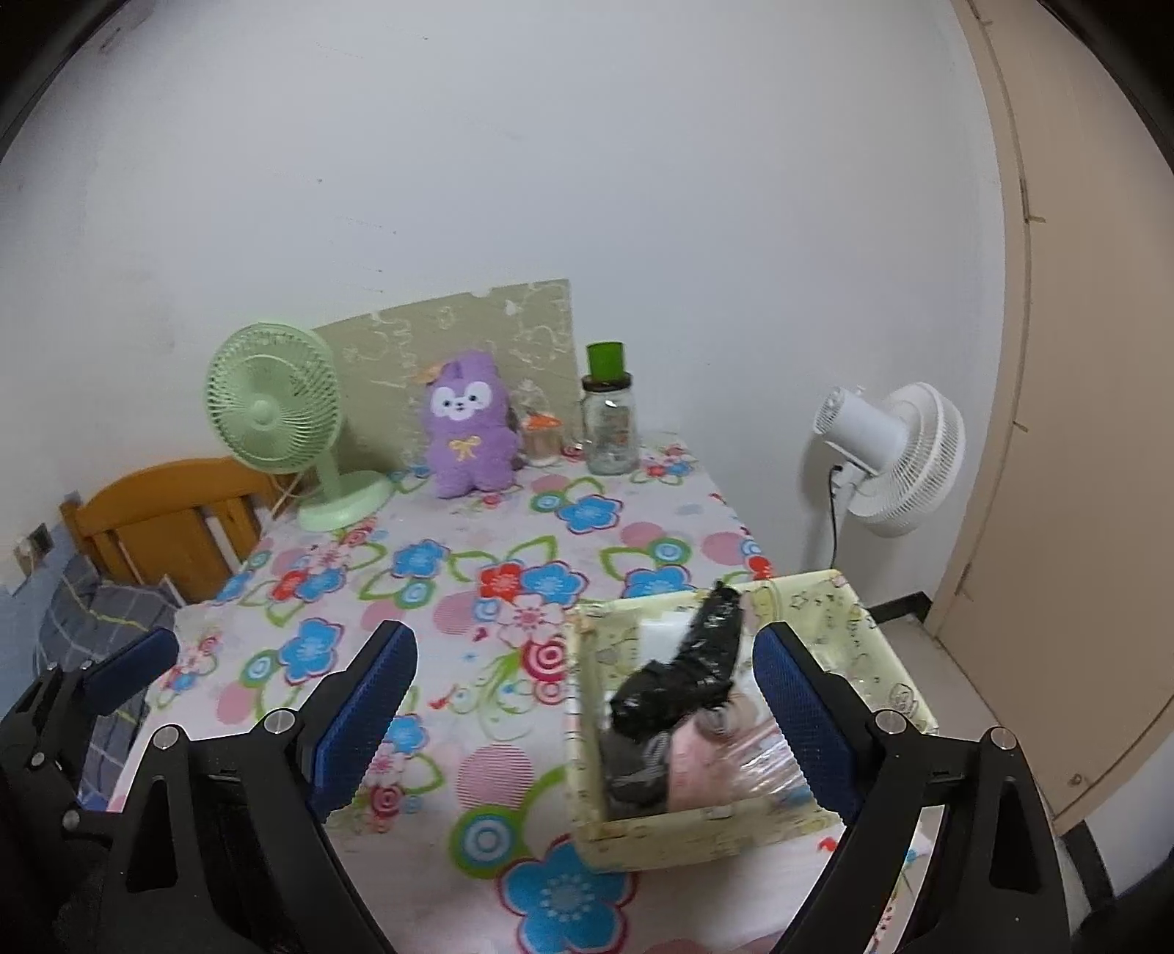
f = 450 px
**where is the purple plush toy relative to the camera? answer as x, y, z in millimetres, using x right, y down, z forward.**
(-168, -114, 634)

